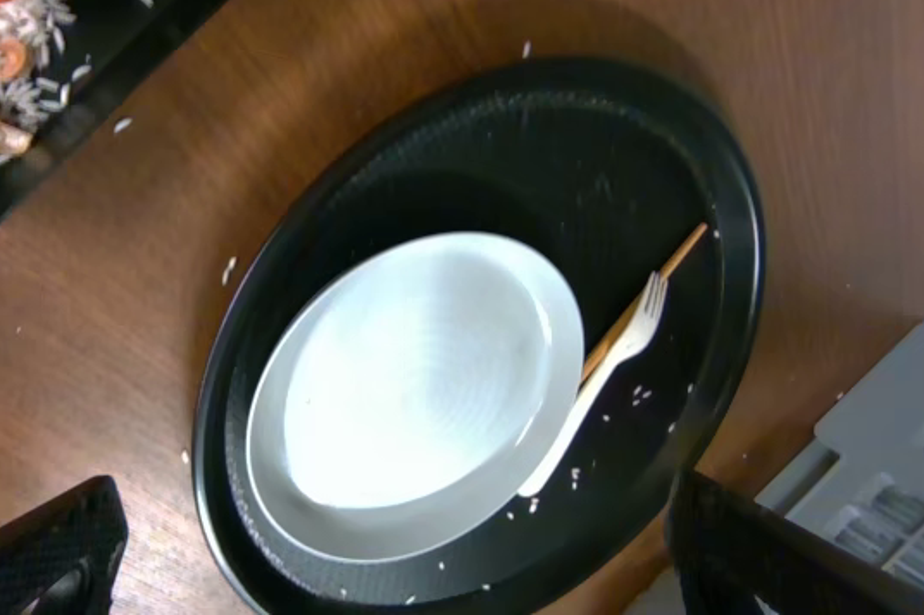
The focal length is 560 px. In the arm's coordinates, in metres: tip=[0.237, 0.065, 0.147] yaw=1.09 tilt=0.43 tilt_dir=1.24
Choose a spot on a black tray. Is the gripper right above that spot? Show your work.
Black tray: at (564, 155)
Where the gripper would land: (247, 261)
Offset right in the picture ≈ 0.160 m
Offset up in the picture ≈ 0.030 m
Picture right, in the arm's axes = (cos(yaw), sin(yaw)) = (cos(1.09), sin(1.09)) = (0.462, 0.887)
Picture up, in the arm's axes = (-sin(yaw), cos(yaw)) = (-0.887, 0.462)
Move = offset right · picture right + offset up · picture up = 0.160 · (0.462, 0.887) + 0.030 · (-0.887, 0.462) = (0.047, 0.156) m
New position = tip + move = (0.237, 0.065) + (0.047, 0.156) = (0.284, 0.221) m
Distance to move = √(0.047² + 0.156²) = 0.163 m
Lined up (within 0.02 m)? 0.163 ≥ 0.02, so no
